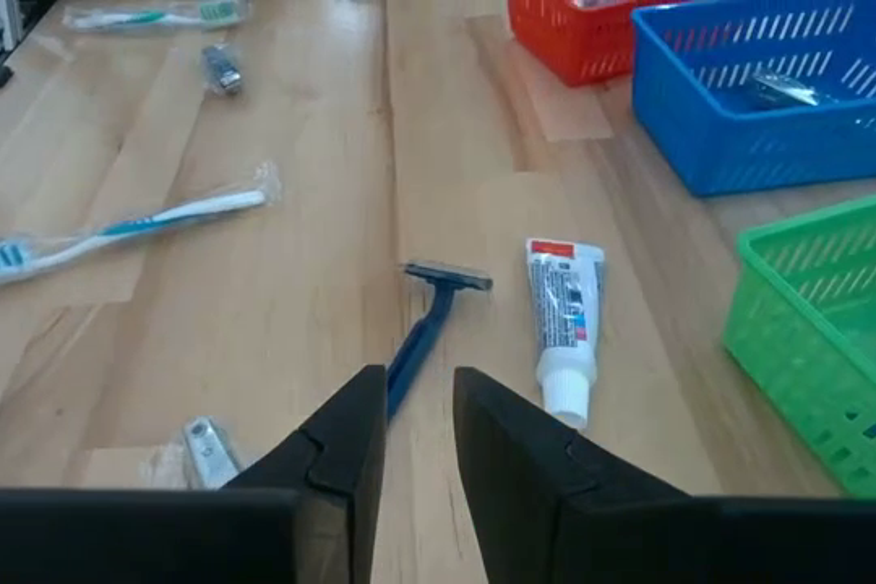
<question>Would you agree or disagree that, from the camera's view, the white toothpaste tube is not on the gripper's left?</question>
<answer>agree</answer>
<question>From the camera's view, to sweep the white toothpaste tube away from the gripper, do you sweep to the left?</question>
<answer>no</answer>
